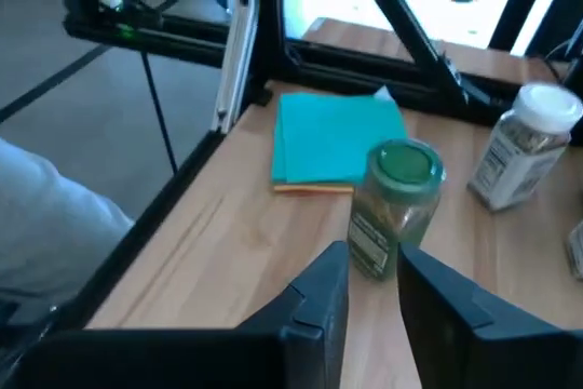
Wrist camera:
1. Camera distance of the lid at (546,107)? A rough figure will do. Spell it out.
twenty-five centimetres
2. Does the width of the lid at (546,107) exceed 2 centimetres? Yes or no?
yes
